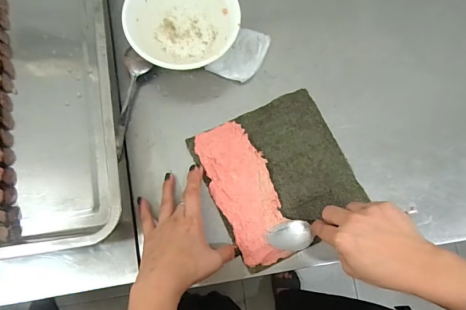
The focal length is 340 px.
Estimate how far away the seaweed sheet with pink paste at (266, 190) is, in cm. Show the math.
Endpoints: (226, 121), (292, 254)
Real span ≈ 19.2 cm
Apparent span = √((292 - 226)² + (254 - 121)²) = 148 px
Distance = focal length × real span / apparent span = 340 × 19.2 / 148 = 44.1 cm
